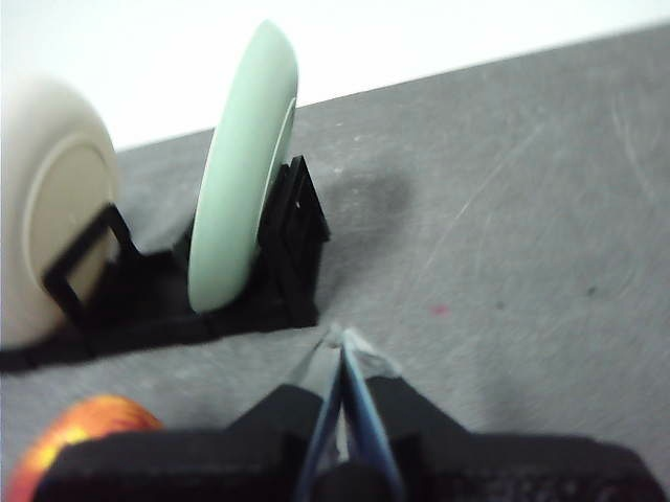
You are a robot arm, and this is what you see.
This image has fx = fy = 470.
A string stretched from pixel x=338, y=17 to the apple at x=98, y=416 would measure 612 millimetres.
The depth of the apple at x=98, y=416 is 219 millimetres.
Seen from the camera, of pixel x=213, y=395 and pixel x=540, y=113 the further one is pixel x=540, y=113.
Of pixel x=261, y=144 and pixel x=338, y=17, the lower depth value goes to pixel x=261, y=144.
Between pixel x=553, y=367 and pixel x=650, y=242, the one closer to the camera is pixel x=553, y=367.
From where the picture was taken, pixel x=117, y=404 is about 225 millimetres away.
